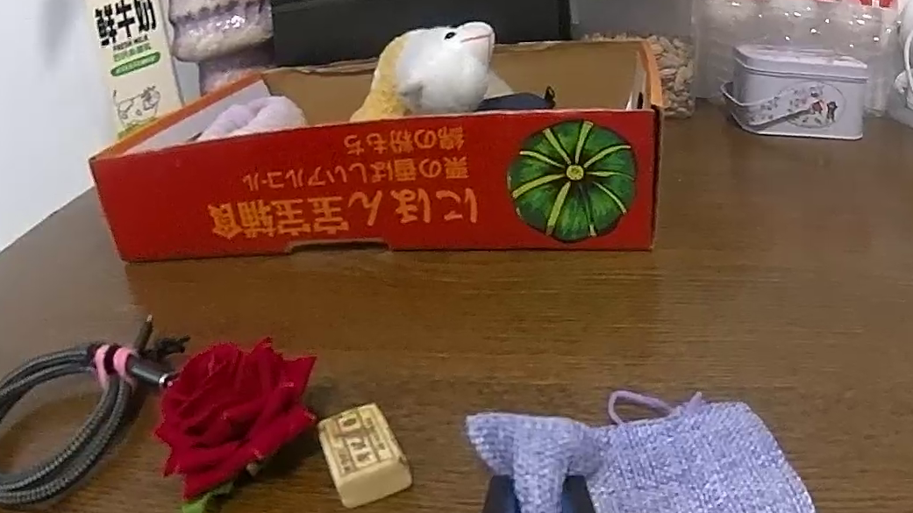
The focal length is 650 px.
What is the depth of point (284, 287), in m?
0.30
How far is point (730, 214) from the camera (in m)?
0.34
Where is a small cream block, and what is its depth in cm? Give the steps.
Pixel: (364, 452)
Edge pixels: (328, 468), (397, 442)
Apparent size = √((397 − 328)² + (468 − 442)²) = 74 px
Actual size ≈ 2.2 cm
Depth = focal length × actual size ÷ apparent size = 650 × 2.2 ÷ 74 = 19.3 cm
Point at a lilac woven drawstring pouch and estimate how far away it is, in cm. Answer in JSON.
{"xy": [675, 470], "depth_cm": 16.3}
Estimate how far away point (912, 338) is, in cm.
23.7
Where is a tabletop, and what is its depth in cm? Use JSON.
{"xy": [842, 303], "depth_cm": 26.0}
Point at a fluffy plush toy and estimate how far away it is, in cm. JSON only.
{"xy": [438, 67], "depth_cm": 32.5}
